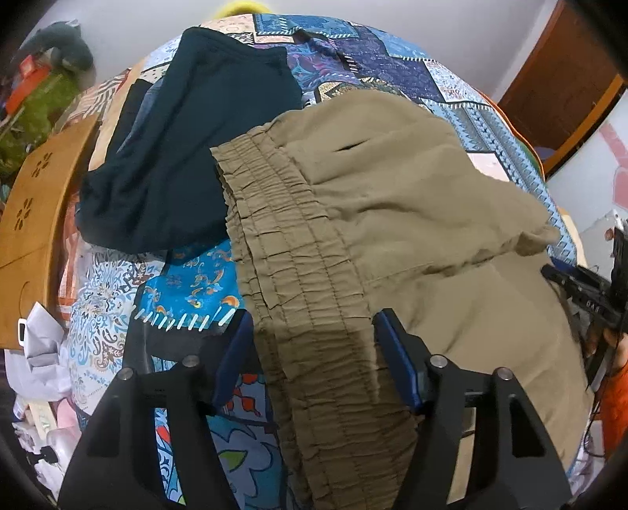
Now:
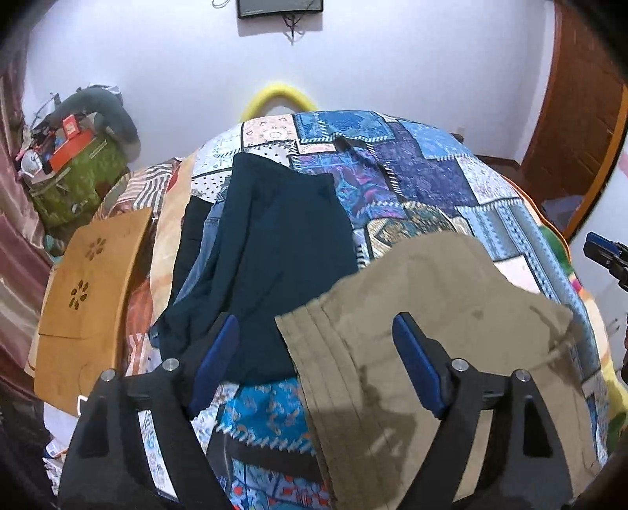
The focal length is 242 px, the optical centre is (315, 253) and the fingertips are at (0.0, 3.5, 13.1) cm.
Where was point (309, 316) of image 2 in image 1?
[251, 141]
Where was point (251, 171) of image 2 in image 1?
[199, 40]
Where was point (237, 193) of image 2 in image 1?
[181, 58]
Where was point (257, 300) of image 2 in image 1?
[187, 155]
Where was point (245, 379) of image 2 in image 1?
[168, 248]
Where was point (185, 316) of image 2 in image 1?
[106, 174]
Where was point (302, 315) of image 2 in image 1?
[242, 141]
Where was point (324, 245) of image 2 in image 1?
[268, 104]
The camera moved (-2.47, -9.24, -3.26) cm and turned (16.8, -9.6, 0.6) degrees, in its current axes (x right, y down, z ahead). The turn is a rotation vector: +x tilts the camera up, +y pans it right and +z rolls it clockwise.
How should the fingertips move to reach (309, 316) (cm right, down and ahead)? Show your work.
In image 1: (251, 141)
Lens distortion: too large to triangulate
Estimated depth ~ 23.3 cm
Right of the camera = (x - centre x) * depth / focal length = (309 - 315) * 23.3 / 242 = -0.6 cm
Down from the camera = (y - centre y) * depth / focal length = (316 - 253) * 23.3 / 242 = 6.1 cm
Offset = (right, down, depth) - fingertips = (-0.6, 6.1, 23.3) - (0.0, 3.5, 13.1) = (-0.6, 2.6, 10.2) cm
Is that point where the fingertips would close? no
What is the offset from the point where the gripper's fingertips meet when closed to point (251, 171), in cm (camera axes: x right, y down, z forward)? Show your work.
In image 1: (199, 40)
Lens distortion: too large to triangulate
Estimated depth ~ 33.1 cm
Right of the camera ~ -9.3 cm
Down from the camera ~ -12.0 cm
Offset = (right, down, depth) - fingertips = (-9.3, -12.0, 33.1) - (0.0, 3.5, 13.1) = (-9.3, -15.5, 20.0) cm
Is that point where the fingertips would close? no
